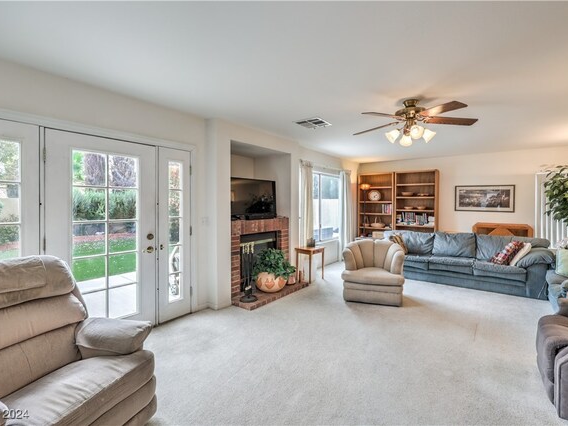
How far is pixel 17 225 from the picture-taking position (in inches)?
94.4

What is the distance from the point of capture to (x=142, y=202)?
320cm

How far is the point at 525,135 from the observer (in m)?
4.42

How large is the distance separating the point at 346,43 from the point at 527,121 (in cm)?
314

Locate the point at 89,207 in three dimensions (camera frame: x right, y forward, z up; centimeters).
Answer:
(-179, 283, 5)

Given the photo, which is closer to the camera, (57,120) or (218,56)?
(218,56)

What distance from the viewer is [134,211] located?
3.16 meters

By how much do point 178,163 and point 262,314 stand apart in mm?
2048

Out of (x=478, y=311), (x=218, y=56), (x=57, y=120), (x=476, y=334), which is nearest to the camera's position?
(x=218, y=56)

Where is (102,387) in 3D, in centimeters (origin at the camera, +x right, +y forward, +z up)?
(-90, 153, -87)

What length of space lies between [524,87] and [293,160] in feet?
10.2

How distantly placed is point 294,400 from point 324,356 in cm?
64

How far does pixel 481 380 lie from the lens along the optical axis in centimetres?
223

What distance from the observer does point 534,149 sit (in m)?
5.46

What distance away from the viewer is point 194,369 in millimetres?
2438

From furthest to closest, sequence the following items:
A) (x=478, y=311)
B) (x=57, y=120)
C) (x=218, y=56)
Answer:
1. (x=478, y=311)
2. (x=57, y=120)
3. (x=218, y=56)

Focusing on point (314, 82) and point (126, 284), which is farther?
point (126, 284)

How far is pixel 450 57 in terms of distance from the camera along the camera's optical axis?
2117 millimetres

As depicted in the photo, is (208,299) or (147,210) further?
(208,299)

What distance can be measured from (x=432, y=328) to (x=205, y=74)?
3339 mm

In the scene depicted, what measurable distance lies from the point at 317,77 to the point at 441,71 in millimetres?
976

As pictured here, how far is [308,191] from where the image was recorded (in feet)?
18.4

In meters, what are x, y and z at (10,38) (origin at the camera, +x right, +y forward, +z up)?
(-1.77, 2.00, 1.13)
